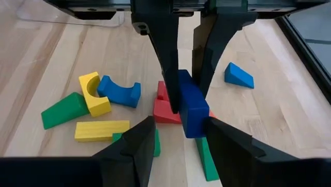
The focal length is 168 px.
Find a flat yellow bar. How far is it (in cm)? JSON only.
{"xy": [102, 130], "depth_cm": 22.8}
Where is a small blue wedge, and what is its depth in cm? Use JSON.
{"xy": [239, 75], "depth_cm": 31.3}
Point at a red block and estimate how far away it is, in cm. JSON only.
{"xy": [164, 110], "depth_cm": 25.1}
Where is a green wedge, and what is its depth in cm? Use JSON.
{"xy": [64, 110], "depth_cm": 23.9}
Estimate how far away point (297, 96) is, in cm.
32.7
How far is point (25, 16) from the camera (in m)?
0.359
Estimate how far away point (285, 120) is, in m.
0.292
